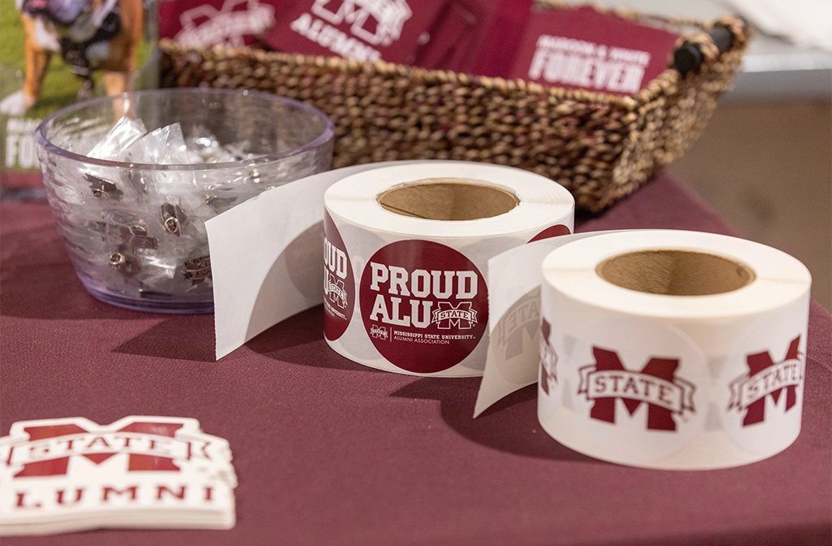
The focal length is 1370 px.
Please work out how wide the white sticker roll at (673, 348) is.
11.9 centimetres.
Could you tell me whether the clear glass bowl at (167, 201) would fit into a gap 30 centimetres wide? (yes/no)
Yes.
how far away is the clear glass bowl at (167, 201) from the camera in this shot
73.3 centimetres.
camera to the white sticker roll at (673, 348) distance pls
60.4 centimetres.
